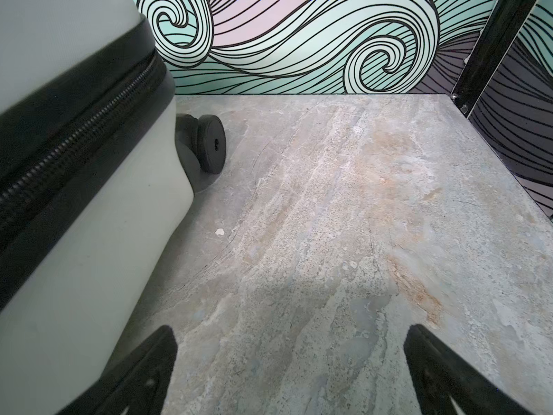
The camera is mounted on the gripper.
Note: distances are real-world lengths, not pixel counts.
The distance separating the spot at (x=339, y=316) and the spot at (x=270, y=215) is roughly 0.104 metres.
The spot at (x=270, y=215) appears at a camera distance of 0.230 metres.
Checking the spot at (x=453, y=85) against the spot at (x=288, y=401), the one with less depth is the spot at (x=288, y=401).
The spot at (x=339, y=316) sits 0.171 metres from the camera.
